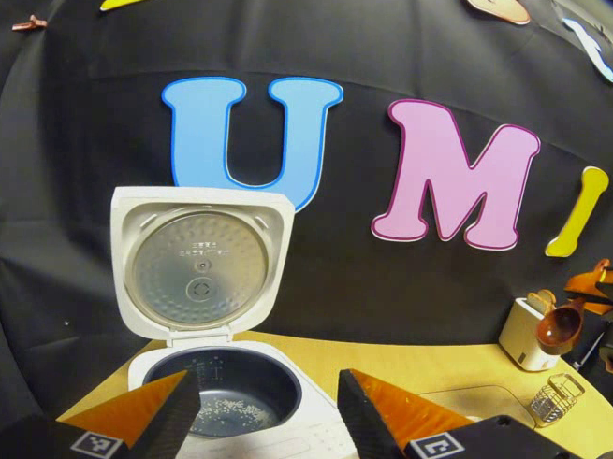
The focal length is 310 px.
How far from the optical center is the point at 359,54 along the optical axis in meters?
0.455

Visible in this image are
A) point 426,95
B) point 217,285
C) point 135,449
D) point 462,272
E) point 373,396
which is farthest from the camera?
point 462,272

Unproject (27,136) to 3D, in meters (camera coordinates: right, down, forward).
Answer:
(-0.654, -0.275, 0.451)

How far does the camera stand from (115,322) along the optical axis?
640mm

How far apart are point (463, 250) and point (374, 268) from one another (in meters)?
0.192

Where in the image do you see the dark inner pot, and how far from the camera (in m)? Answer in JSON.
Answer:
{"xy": [234, 408], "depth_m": 0.368}

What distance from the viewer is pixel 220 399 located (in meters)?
0.384

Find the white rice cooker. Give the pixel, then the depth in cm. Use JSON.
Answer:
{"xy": [244, 449], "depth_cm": 18.3}

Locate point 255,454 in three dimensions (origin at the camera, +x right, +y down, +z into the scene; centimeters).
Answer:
(-3.5, 21.0, 17.8)

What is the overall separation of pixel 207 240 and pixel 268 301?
157 mm

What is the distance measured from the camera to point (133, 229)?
11.83 inches

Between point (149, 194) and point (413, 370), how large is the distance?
60.7cm

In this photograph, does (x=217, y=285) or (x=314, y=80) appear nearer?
(x=217, y=285)

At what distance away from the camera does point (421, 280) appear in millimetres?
582

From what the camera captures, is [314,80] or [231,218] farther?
[314,80]

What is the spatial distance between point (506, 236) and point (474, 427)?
0.598 m

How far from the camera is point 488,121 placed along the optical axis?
46.7cm

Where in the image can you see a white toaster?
(522, 337)

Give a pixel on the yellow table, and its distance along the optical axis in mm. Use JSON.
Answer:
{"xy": [440, 365], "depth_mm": 564}

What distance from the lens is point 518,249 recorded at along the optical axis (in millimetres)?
547

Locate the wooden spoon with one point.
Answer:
[559, 325]

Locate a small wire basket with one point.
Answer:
[557,397]

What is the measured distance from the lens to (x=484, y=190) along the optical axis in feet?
1.656
